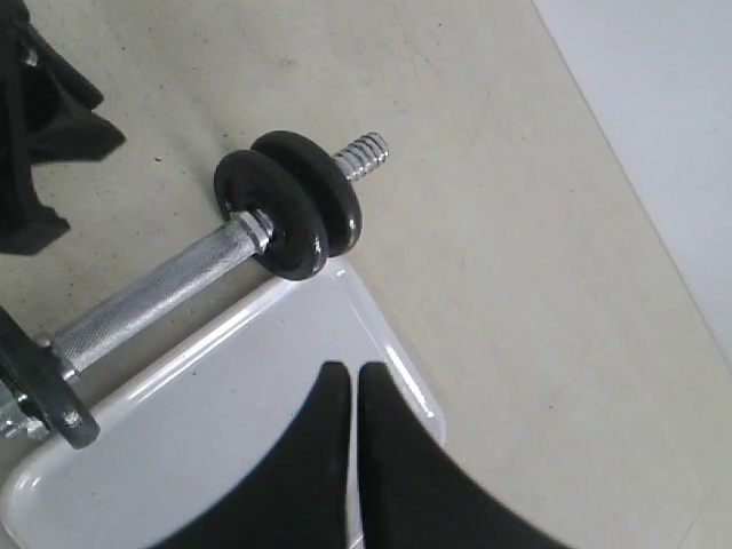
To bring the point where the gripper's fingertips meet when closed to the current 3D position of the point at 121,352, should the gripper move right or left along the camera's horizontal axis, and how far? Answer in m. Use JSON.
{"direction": "left", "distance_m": 0.150}

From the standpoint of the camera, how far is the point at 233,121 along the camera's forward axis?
0.393 metres

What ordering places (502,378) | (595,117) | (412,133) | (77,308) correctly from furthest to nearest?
(595,117)
(502,378)
(412,133)
(77,308)

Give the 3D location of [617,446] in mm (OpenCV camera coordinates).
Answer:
(246, 191, 554)

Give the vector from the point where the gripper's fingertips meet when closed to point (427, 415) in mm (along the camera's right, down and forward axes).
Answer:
(51, 100, 330)

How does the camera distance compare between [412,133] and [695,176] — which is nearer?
[412,133]

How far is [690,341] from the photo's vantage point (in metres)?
0.612

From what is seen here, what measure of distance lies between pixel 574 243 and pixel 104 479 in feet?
1.417

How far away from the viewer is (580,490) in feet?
1.737

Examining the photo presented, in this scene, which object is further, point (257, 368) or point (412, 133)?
point (412, 133)

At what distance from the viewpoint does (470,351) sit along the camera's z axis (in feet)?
1.567

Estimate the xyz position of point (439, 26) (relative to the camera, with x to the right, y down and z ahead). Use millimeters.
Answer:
(64, -188, 477)

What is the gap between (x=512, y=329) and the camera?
0.499m

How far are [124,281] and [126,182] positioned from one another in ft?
0.207

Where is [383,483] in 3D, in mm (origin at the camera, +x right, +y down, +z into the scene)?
(3, 30, 73)

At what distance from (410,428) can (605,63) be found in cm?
51.1

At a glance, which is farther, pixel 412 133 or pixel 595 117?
pixel 595 117

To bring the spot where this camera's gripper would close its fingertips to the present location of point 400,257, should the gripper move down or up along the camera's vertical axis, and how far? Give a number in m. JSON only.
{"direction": "up", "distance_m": 0.026}

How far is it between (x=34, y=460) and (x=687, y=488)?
0.612m

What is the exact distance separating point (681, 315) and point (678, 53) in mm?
286

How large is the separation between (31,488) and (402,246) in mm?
290

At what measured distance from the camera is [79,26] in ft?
1.153

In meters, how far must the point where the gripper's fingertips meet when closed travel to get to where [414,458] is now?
0.041

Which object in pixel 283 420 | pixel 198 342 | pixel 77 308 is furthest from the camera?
pixel 283 420

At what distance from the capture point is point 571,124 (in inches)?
21.35

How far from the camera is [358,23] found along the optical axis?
0.441 metres

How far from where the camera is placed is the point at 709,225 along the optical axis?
53.7cm
